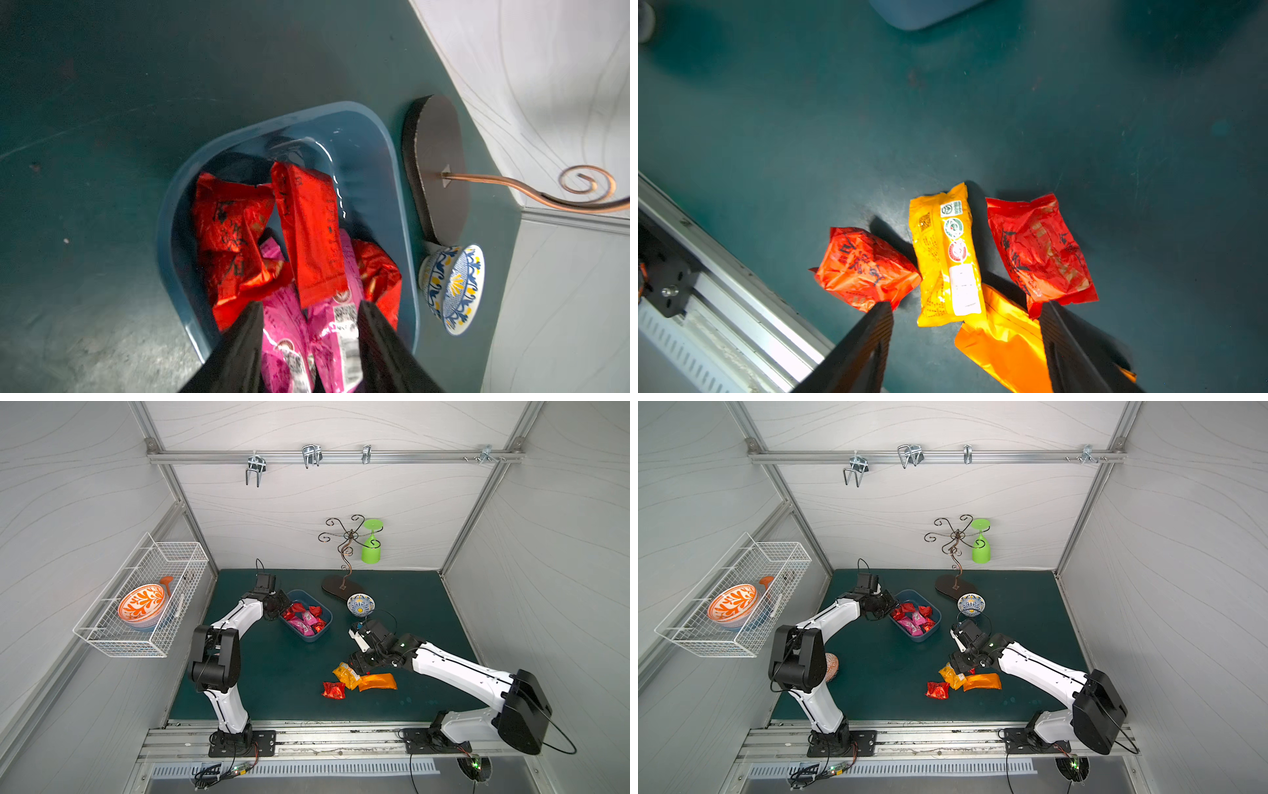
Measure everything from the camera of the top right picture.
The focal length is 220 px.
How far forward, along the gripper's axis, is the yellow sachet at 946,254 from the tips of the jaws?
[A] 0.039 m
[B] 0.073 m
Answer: B
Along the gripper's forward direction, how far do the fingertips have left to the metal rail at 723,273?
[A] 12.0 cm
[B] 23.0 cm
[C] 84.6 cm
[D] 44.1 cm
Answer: A
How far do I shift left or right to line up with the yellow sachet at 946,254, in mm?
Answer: 12 mm left.
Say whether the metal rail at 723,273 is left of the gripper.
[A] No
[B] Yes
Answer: B
